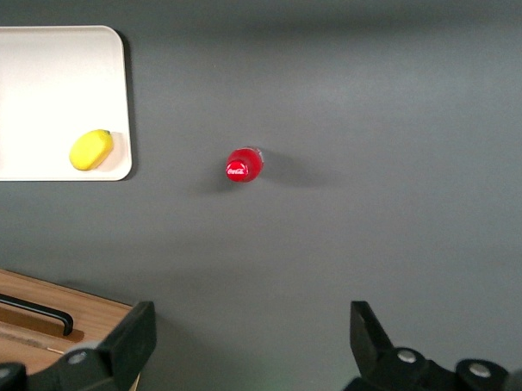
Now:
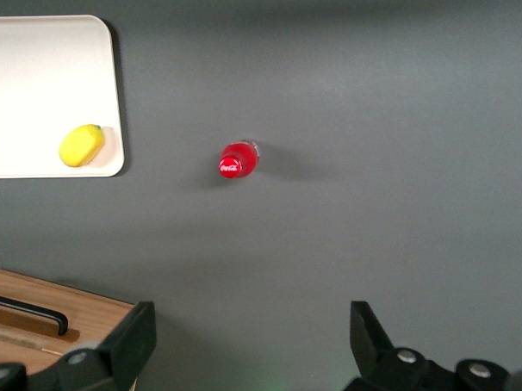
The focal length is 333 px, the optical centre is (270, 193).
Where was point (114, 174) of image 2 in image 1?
[122, 178]
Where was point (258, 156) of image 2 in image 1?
[263, 162]
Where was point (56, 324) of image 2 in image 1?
[61, 324]
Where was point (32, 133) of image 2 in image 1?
[43, 137]
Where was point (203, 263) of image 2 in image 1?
[207, 267]
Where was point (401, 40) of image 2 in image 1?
[401, 53]
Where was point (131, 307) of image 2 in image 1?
[132, 308]
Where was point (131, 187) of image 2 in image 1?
[138, 191]
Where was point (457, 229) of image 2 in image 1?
[456, 236]
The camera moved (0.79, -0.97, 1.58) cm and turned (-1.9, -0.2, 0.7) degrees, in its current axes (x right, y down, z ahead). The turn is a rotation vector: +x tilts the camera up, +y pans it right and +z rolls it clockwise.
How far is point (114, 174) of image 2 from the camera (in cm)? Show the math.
Same point in image 1: (122, 178)
Lens distortion: small
Corrected for the turn = (122, 178) rotated by (1.9, 0.2, -0.7) degrees = (123, 169)
Shift in x = 123 - 114 = 9 px, too small to triangulate
Estimated depth ~ 59.8 cm
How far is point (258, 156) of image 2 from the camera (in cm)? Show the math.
Same point in image 1: (263, 162)
Lens distortion: small
Corrected for the turn = (263, 162) rotated by (1.9, 0.2, -0.7) degrees = (264, 151)
Shift in x = 264 - 258 = 6 px, too small to triangulate
Estimated depth ~ 58.1 cm
